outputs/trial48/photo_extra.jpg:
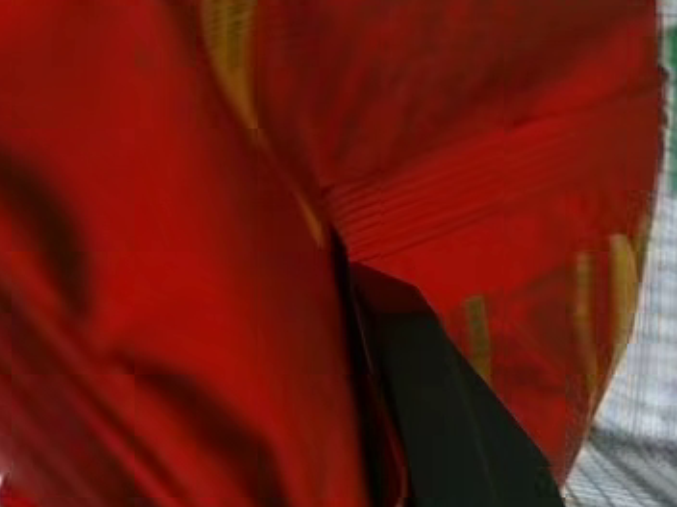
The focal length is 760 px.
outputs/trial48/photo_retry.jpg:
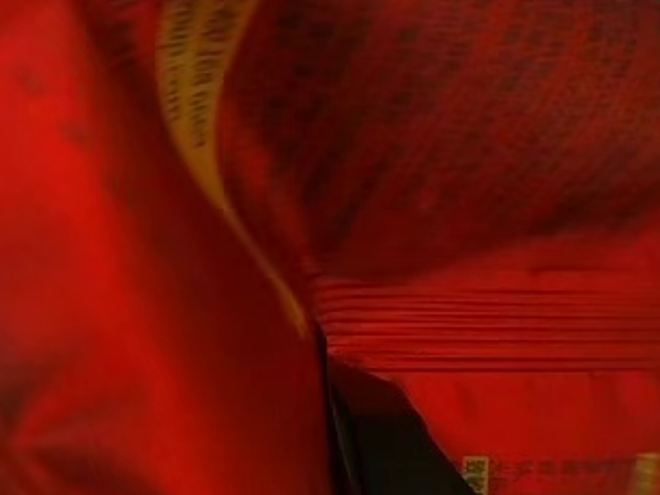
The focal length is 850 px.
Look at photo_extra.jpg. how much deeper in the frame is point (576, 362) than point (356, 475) about 6.0 cm
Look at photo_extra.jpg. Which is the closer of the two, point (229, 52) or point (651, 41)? point (229, 52)
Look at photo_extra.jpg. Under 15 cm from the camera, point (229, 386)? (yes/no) yes
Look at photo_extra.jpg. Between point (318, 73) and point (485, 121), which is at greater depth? point (485, 121)
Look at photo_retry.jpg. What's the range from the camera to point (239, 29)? about 7.4 cm
